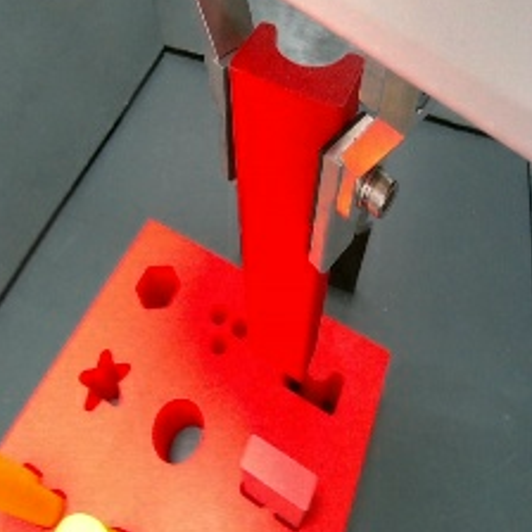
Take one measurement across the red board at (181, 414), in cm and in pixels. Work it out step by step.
Physical size ≈ 22.9 cm
Opposite edges: (63, 349), (349, 508)
Size in pixels = √((349 - 63)² + (508 - 349)²) = 327 px
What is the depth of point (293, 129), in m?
0.13
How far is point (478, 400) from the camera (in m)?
0.32
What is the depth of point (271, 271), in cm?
18.7
